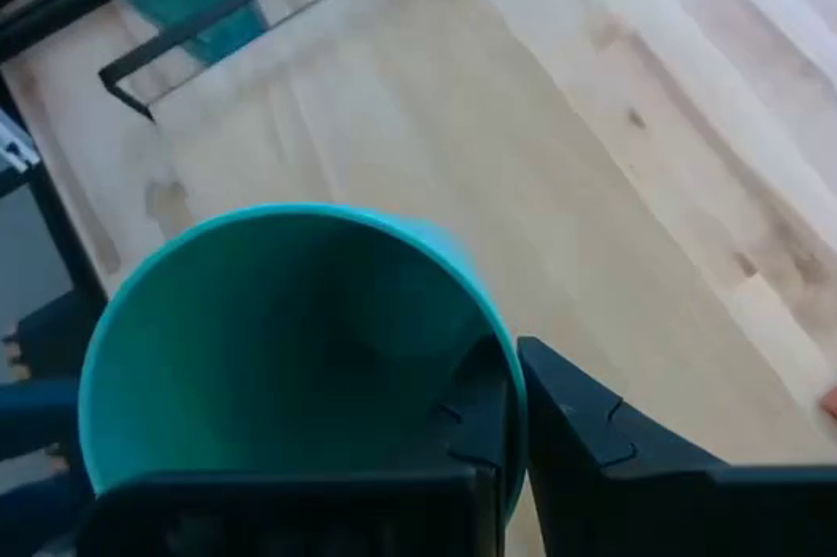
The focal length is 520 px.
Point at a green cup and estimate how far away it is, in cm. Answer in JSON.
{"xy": [288, 332], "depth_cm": 14.3}
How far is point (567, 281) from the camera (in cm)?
25.4
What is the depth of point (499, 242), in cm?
26.0
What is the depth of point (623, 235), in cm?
25.7
